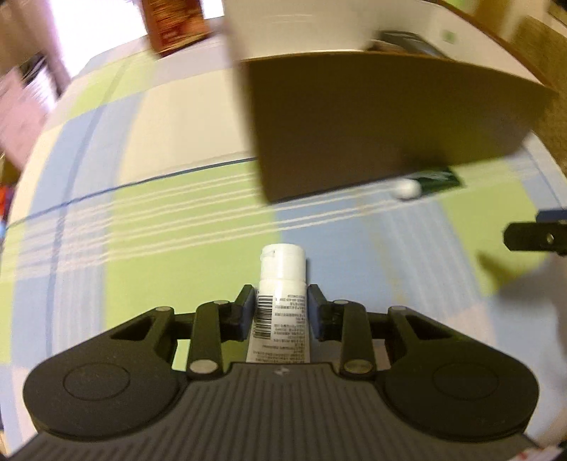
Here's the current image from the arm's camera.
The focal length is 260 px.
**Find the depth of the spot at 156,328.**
Its depth is about 76mm.

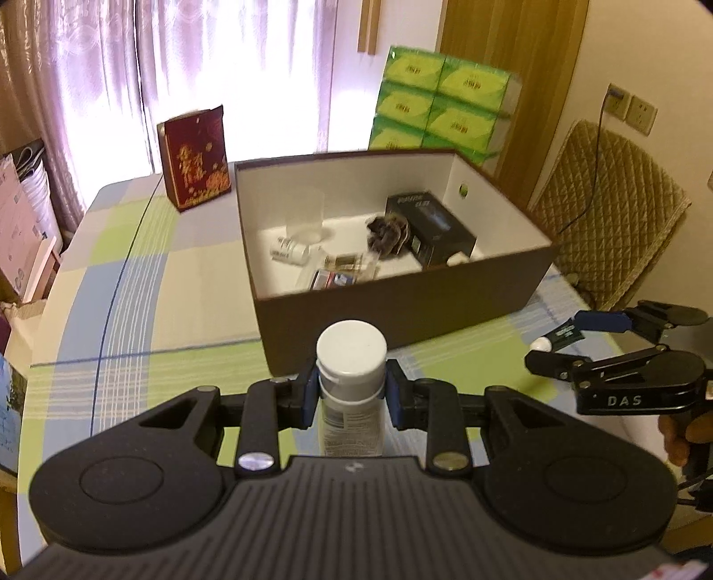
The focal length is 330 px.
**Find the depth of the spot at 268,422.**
Its depth is about 75mm.

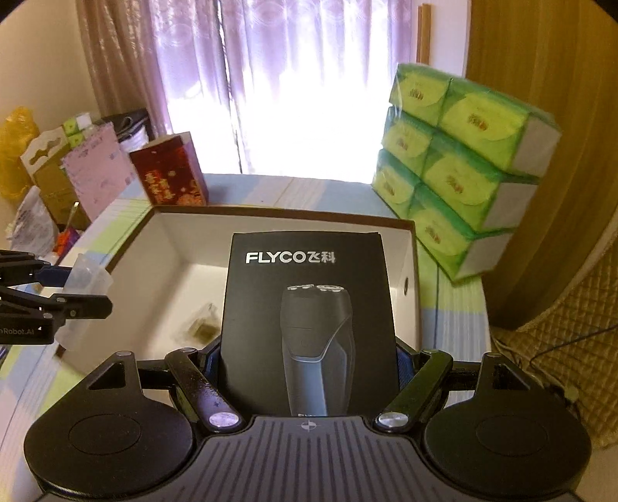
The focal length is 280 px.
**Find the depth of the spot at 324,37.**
Its depth is about 889mm.

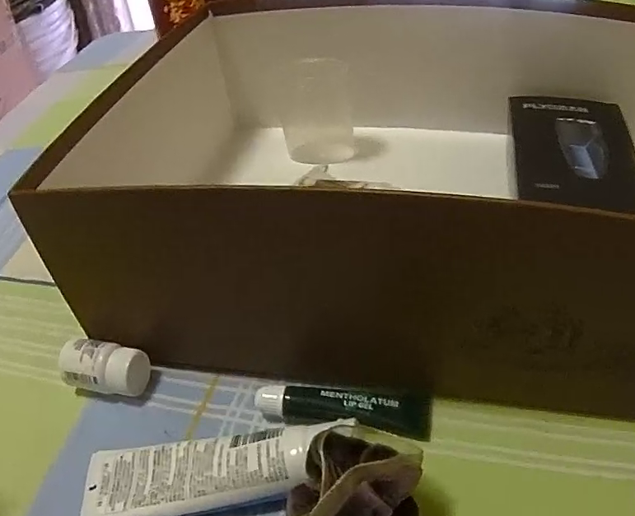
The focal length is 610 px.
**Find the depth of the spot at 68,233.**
Its depth is about 261mm.

